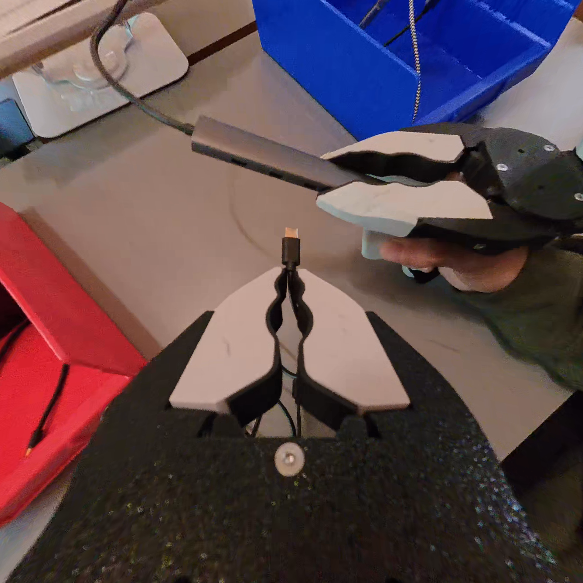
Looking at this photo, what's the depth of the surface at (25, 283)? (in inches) 6.7 inches from the camera.
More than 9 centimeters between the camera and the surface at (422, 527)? no
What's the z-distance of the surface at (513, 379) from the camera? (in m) Somewhere near 0.219 meters.
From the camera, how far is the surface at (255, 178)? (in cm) About 29.3 centimeters from the camera.
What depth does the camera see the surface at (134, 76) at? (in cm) It's roughly 34.2 centimeters from the lens.
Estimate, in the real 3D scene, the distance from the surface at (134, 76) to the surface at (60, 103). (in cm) Approximately 10.6 centimeters.
